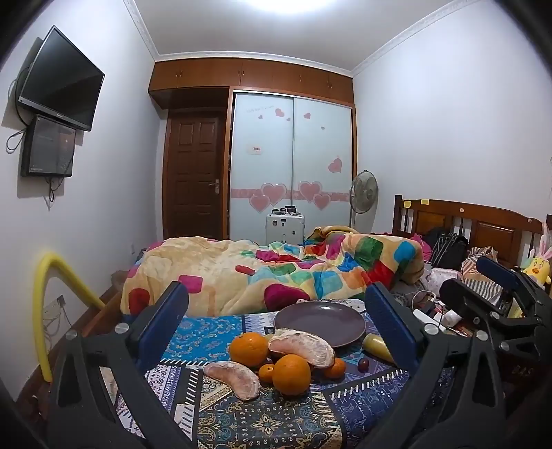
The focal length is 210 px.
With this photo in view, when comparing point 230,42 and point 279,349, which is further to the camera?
point 230,42

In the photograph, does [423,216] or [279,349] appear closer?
[279,349]

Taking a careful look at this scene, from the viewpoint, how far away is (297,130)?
223.6cm

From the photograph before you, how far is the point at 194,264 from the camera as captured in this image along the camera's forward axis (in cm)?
79.5

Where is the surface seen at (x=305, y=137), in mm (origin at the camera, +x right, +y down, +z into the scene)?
(329, -966, 2264)

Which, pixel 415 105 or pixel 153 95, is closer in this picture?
pixel 415 105

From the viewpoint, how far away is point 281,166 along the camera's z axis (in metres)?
2.268

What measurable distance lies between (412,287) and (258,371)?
32.09 inches

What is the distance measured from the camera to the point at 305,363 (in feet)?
0.811

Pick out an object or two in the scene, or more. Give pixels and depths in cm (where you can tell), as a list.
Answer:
- dark grape (363, 364): 26.7 cm
- dark purple plate (318, 323): 42.4 cm
- yellow foam tube (38, 311)
- colourful blanket (276, 269)

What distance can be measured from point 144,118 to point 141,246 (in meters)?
1.487

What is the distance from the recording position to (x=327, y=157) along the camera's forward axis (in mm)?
2338

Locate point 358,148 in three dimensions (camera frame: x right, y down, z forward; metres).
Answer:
(1.000, -0.901, 2.341)

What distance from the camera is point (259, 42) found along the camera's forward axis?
170.3 centimetres

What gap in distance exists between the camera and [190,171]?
263.6 centimetres

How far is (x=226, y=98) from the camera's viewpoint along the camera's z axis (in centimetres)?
229.1

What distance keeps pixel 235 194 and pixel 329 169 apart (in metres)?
1.107

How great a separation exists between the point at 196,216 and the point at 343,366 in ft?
9.024
